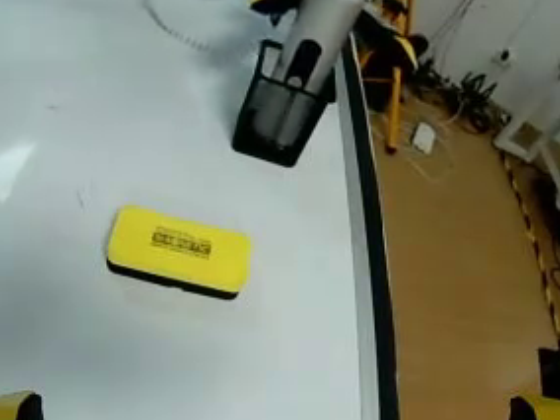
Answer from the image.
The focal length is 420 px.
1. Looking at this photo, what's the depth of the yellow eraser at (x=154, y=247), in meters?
In this image, the depth of the yellow eraser at (x=154, y=247) is roughly 0.304 m.
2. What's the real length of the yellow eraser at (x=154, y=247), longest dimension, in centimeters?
In real life, the yellow eraser at (x=154, y=247) is about 10.9 cm long.
